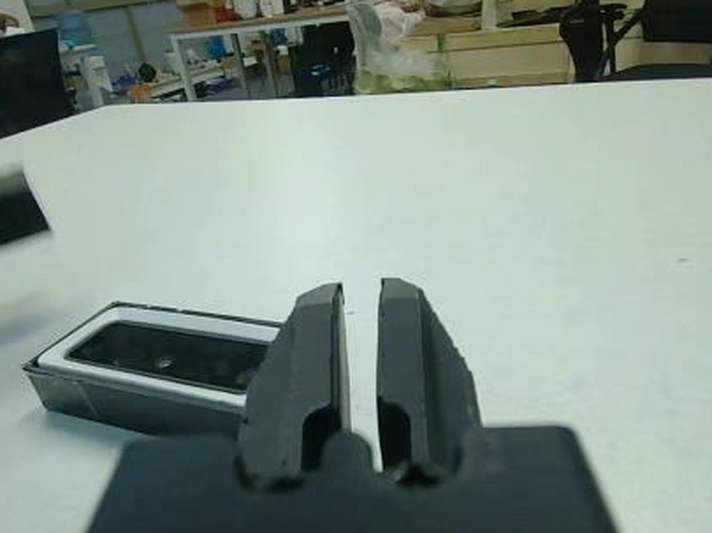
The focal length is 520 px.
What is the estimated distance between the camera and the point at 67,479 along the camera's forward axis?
16.5cm

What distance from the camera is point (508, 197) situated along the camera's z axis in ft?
1.096

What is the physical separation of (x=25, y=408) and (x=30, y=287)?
4.99 inches

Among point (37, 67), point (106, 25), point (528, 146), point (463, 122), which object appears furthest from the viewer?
point (106, 25)

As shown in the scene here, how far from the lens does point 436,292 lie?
0.800 feet

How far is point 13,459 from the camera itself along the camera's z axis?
17.7 centimetres

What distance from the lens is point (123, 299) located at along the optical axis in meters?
0.276

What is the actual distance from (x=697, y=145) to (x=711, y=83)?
0.200 m

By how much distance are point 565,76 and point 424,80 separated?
63.9 centimetres

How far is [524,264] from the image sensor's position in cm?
25.6

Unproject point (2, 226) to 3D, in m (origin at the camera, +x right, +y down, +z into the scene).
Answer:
(-0.163, -0.018, 0.246)

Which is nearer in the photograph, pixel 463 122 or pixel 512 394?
pixel 512 394

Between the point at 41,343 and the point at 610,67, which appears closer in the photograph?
the point at 41,343

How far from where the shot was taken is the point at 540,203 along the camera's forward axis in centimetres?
32.1

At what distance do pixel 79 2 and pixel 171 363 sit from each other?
16.479ft

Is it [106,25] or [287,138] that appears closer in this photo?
[287,138]

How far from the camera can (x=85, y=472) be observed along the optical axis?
16.8cm

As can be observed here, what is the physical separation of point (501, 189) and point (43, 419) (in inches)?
11.24

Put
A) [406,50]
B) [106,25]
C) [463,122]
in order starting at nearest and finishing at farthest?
[463,122]
[406,50]
[106,25]

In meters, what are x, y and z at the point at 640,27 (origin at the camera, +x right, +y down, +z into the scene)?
(1.154, -0.964, 2.188)

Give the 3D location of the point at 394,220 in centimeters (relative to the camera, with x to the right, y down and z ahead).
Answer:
(2.4, -2.8, 32.7)

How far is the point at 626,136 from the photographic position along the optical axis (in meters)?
0.412

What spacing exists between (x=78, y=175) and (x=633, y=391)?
52.3 cm
